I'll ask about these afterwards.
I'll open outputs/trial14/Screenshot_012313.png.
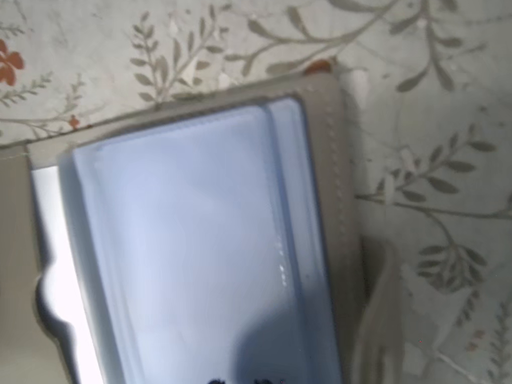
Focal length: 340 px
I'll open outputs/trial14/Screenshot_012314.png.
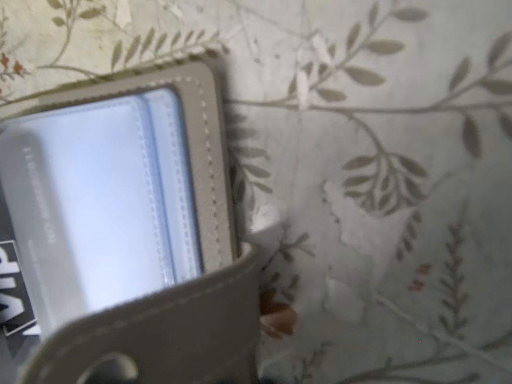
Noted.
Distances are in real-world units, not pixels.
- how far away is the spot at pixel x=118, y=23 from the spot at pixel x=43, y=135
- 3.5cm
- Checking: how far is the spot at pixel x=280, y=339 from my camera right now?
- 8.9cm
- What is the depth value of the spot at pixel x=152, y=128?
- 8.3cm
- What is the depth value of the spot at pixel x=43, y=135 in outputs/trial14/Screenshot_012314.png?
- 9.2cm
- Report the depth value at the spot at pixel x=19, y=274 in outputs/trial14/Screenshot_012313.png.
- 11.7cm
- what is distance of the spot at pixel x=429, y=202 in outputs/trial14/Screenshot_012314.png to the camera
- 7.1cm
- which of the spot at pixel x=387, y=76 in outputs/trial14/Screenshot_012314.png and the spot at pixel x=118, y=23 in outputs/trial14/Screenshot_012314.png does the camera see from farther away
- the spot at pixel x=118, y=23 in outputs/trial14/Screenshot_012314.png
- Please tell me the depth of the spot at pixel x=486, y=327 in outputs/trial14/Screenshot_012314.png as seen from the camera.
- 7.1cm
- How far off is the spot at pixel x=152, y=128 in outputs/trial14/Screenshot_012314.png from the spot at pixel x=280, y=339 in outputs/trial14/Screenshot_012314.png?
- 6.1cm
